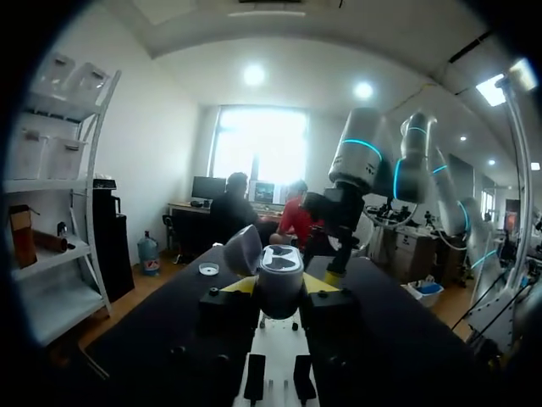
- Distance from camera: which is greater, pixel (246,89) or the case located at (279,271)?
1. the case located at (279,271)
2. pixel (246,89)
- 2.
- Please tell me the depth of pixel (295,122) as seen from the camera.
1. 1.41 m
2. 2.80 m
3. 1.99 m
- 2.
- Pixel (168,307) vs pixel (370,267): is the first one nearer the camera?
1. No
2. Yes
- 2.
